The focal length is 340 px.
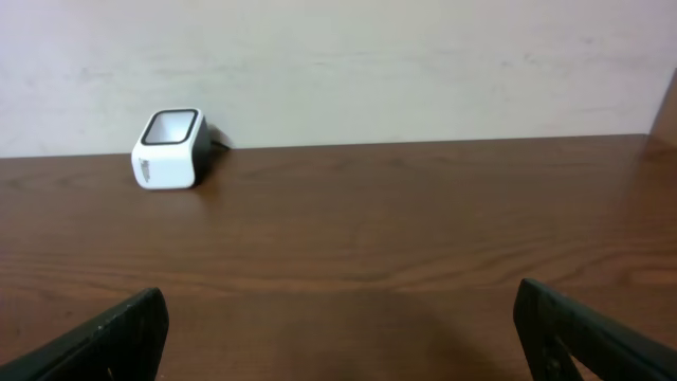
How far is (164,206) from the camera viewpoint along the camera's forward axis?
46.1 cm

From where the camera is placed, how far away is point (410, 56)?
53.5cm

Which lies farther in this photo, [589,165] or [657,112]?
[657,112]

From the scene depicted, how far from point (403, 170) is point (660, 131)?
1.470ft

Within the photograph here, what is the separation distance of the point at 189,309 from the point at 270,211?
0.16m

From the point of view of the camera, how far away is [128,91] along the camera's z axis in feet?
1.89

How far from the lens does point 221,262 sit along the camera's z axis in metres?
0.36

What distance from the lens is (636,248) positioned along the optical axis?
349mm

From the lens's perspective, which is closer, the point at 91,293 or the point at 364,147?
the point at 91,293

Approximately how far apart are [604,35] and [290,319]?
0.60 metres

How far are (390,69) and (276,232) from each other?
12.67 inches

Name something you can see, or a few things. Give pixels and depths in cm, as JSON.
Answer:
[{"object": "pale wall", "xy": [424, 64], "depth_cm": 54.0}, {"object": "scanner", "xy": [169, 150], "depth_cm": 47.5}]

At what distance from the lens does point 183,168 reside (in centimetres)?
48.2

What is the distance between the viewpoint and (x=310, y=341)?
275mm

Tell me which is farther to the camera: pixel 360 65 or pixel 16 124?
pixel 16 124

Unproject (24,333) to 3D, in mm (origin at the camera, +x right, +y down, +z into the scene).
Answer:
(-268, 125, 294)

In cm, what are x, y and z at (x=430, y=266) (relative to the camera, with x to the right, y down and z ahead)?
(9.4, 7.7, 34.2)

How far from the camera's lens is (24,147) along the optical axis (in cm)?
63.4
